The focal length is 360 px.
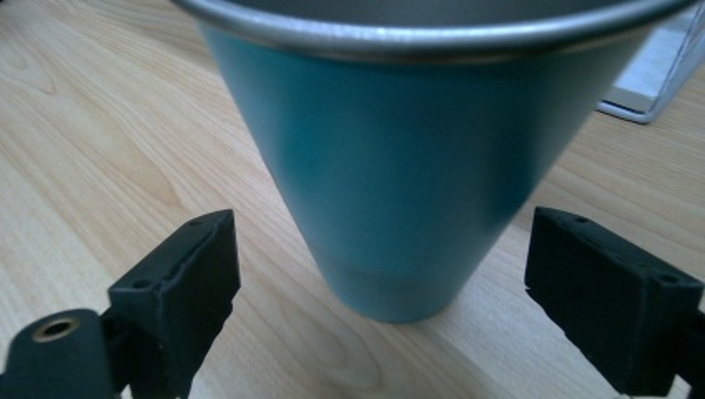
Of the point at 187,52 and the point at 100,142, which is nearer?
the point at 100,142

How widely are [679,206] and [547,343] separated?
93 mm

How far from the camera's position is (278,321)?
0.134 meters

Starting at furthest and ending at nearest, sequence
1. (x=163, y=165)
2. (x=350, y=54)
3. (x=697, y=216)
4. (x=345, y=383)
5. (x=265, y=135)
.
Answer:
(x=163, y=165) → (x=697, y=216) → (x=345, y=383) → (x=265, y=135) → (x=350, y=54)

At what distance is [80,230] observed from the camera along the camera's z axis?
165 millimetres

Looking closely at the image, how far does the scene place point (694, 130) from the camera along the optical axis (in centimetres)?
18.3

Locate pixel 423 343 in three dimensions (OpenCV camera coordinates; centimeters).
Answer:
(2.5, 5.1, 12.7)

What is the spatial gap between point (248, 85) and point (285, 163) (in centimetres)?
1.8

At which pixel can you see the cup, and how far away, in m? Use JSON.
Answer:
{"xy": [399, 157], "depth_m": 0.052}

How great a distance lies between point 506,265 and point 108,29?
0.327m

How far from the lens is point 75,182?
18.3cm

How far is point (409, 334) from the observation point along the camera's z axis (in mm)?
129

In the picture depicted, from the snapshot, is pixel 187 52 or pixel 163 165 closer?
pixel 163 165

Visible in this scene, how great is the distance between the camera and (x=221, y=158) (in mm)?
187

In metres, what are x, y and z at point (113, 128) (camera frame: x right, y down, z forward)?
(-0.137, -0.040, 0.207)

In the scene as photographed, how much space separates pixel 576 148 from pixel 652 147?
3.7cm

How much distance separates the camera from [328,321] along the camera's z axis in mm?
133

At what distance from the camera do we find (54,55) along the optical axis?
0.259 m
